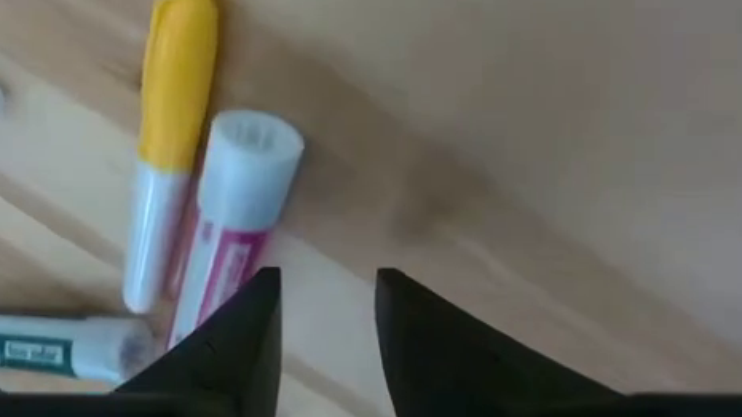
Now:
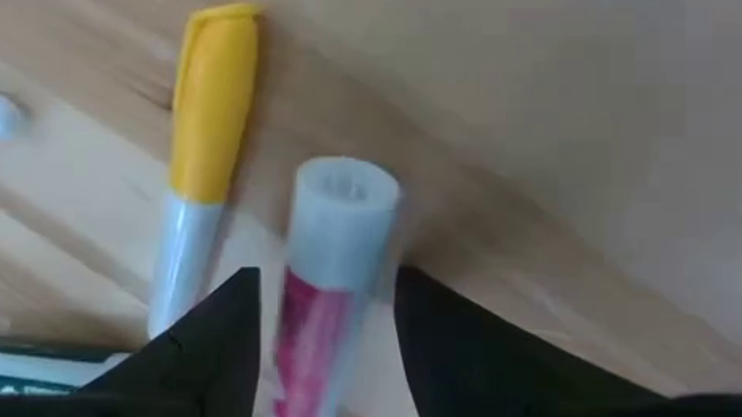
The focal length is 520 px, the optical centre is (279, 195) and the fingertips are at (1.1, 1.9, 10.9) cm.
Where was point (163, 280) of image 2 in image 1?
[136, 249]
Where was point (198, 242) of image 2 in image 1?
[168, 211]
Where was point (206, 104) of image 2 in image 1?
[171, 78]
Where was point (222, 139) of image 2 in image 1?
[187, 111]
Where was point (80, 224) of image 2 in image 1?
[57, 197]
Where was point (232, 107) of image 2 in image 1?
[195, 82]
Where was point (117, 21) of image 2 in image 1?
[91, 5]
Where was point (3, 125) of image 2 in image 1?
out of view
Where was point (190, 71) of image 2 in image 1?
[156, 47]
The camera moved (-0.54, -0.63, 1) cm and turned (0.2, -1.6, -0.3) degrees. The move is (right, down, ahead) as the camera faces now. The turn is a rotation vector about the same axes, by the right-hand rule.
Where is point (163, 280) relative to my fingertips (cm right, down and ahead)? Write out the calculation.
In image 1: (136, 249)
Lens distortion: small
With the camera's turn undone = (136, 249) rotated by (-0.2, 1.6, 0.3) degrees = (151, 250)
Parallax in y = 250 − 280 = -30 px
Pixels from centre = 250 − 195 = 55 px
Depth = (focal length × move down − pixels from centre × move ahead) / parallax = (520 × (-0.63) − 55 × 1) / (-30) = (-327.6 − 55) / (-30) = -382.6 / (-30) = 12.8 cm
Right of the camera = (x − centre x) × depth / focal length = (163 − 279) × 12.8 / 520 = -2.9 cm
Down from the camera = (y − centre y) × depth / focal length = (280 − 195) × 12.8 / 520 = 2.1 cm
Offset = (right, down, depth) − fingertips = (-2.9, 2.1, 12.8) − (1.1, 1.9, 10.9) = (-4.0, 0.2, 1.9) cm
Between the fingers? no
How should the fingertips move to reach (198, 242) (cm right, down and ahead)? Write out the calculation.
In image 1: (168, 211)
Lens distortion: small
With the camera's turn undone = (168, 211) rotated by (-0.2, 1.6, 0.3) degrees = (183, 212)
Parallax in y = 212 − 242 = -30 px
Pixels from centre = 212 − 195 = 17 px
Depth = (focal length × move down − pixels from centre × move ahead) / parallax = (520 × (-0.63) − 17 × 1) / (-30) = (-327.6 − 17) / (-30) = -344.6 / (-30) = 11.5 cm
Right of the camera = (x − centre x) × depth / focal length = (198 − 279) × 11.5 / 520 = -1.8 cm
Down from the camera = (y − centre y) × depth / focal length = (242 − 195) × 11.5 / 520 = 1.0 cm
Offset = (right, down, depth) − fingertips = (-1.8, 1.0, 11.5) − (1.1, 1.9, 10.9) = (-2.9, -0.9, 0.6) cm
Between the fingers? maybe
